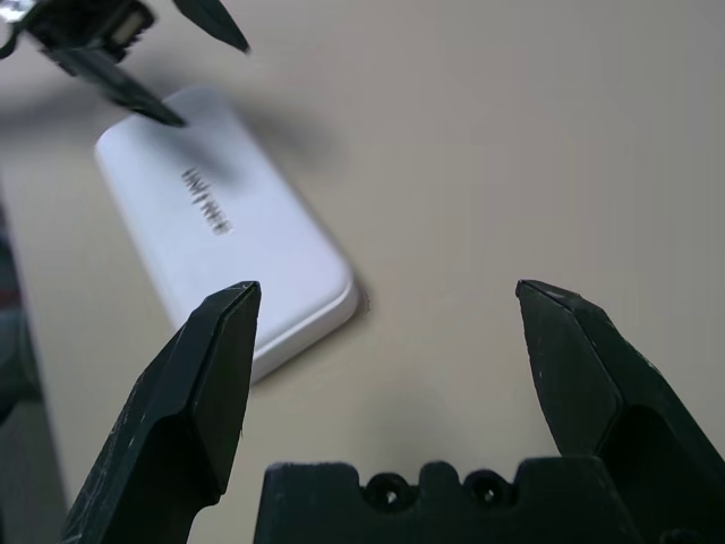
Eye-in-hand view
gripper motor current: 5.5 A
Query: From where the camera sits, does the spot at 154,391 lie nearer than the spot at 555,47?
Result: Yes.
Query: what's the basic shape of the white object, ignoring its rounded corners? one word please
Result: rectangle
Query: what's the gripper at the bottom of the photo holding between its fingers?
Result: nothing, it's open and empty
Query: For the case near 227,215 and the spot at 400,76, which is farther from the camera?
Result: The spot at 400,76.
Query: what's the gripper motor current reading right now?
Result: 5.5 A
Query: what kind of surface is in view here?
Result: a plain beige surface
